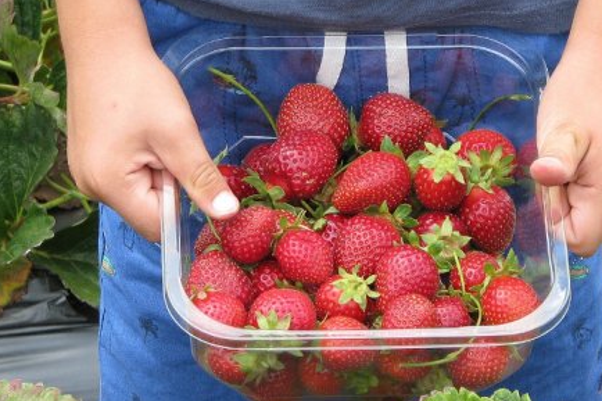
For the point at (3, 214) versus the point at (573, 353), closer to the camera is the point at (573, 353).
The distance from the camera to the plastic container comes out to 990 millimetres.
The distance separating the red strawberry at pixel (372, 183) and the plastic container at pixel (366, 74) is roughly 68 millimetres.
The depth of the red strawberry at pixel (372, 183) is 949 millimetres.
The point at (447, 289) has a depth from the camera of 927 millimetres.
